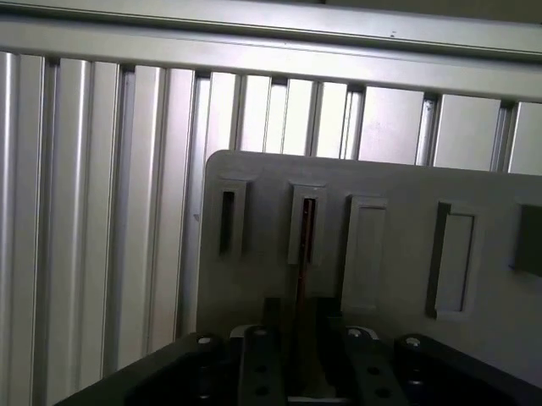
| range to the surface at x=273, y=97 | 174 mm |
| the surface at x=196, y=152 depth from viewpoint | 176 mm |
| depth of the surface at x=415, y=315 | 172 mm |
| the surface at x=475, y=98 depth estimate | 170 mm |
| the surface at x=443, y=35 observed depth | 167 mm |
| distance between the surface at x=415, y=315 and the surface at x=443, y=35 | 143 mm |
| depth reading for the surface at x=338, y=47 | 172 mm |
| est. distance the surface at x=439, y=79 to the surface at x=475, y=98 | 21 mm |
